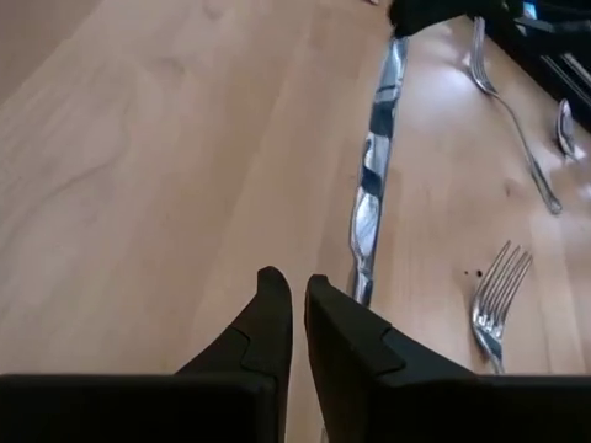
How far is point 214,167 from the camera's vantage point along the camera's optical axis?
177mm

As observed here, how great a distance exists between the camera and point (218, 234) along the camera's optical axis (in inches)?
6.45

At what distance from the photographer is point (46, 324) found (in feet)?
0.38

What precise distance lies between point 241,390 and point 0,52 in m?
0.17

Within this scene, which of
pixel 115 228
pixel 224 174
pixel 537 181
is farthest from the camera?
pixel 537 181

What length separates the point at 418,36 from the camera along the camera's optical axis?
36.1cm

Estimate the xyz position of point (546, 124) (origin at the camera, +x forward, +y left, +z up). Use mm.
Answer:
(451, -268, 104)

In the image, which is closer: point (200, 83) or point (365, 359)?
point (365, 359)

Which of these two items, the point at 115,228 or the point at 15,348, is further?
the point at 115,228

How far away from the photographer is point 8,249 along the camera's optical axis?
0.380ft

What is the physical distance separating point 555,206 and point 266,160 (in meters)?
0.31

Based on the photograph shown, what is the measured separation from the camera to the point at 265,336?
69 millimetres

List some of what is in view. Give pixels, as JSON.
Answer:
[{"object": "knife", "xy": [367, 215]}]

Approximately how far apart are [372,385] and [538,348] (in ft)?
0.87

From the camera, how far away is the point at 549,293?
0.32m

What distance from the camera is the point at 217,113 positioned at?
0.19m

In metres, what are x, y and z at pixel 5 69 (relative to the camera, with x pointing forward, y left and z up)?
(0.137, 0.107, 0.056)

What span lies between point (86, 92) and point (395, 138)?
0.638ft
